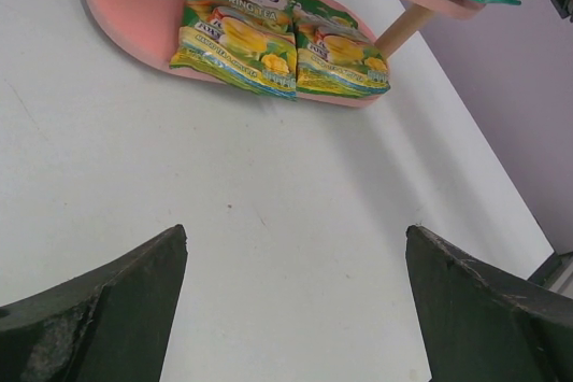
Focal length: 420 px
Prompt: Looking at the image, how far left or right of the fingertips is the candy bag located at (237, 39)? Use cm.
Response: 5.9 cm left

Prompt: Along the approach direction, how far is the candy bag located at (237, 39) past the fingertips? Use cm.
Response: 29.8 cm

